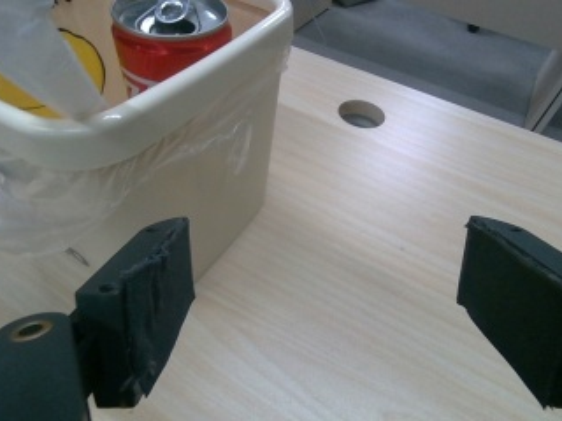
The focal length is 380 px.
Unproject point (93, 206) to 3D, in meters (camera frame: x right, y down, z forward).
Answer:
(-0.073, -0.002, 0.150)

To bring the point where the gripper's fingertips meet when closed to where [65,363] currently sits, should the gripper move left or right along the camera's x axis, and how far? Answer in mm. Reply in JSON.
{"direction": "left", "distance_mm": 41}

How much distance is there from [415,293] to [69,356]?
0.815 feet

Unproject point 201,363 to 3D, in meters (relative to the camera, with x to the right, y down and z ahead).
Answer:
(-0.047, 0.091, 0.227)

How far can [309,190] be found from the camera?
323 millimetres

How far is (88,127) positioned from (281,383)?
6.79 inches

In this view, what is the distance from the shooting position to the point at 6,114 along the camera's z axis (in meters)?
0.130

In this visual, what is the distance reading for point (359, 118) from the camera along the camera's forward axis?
0.415 m

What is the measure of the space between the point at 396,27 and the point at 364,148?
1.969 meters

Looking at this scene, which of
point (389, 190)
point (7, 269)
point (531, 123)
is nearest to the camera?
point (7, 269)

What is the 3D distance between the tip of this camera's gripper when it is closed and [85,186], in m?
0.091

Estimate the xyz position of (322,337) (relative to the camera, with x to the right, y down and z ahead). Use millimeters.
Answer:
(26, 81, 241)

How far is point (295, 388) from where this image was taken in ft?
0.726

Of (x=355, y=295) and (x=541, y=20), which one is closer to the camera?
(x=355, y=295)

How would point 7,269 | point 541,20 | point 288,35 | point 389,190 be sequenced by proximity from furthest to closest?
point 541,20, point 389,190, point 7,269, point 288,35

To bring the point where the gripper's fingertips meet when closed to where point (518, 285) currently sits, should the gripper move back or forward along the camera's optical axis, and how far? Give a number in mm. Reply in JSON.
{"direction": "back", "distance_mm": 37}

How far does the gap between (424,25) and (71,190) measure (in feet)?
7.680

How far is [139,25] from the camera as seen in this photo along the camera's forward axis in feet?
0.577

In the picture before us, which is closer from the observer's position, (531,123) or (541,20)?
(541,20)

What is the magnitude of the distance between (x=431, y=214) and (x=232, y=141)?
19.8 cm

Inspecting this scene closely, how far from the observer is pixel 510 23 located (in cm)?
131.2

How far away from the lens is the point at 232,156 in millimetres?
194

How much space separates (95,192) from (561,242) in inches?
13.43

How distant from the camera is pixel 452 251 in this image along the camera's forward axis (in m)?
0.291

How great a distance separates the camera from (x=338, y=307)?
0.255 metres

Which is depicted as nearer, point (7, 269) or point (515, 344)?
point (515, 344)

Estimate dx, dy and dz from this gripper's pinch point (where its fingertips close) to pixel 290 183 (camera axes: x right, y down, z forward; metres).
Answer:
(-0.003, -0.030, 0.215)
